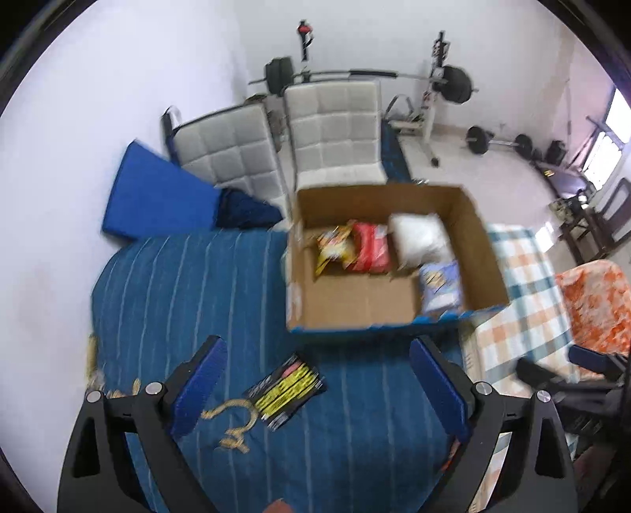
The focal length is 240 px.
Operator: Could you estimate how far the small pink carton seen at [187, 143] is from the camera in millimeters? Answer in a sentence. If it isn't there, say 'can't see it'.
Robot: can't see it
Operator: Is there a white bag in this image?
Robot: Yes
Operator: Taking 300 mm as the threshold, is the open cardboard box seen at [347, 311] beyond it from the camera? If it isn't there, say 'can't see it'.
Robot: Yes
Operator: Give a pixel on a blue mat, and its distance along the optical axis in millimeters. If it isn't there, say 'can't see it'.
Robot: [157, 197], 597 mm
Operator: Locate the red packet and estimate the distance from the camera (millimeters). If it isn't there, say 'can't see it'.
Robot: [370, 246], 431 mm
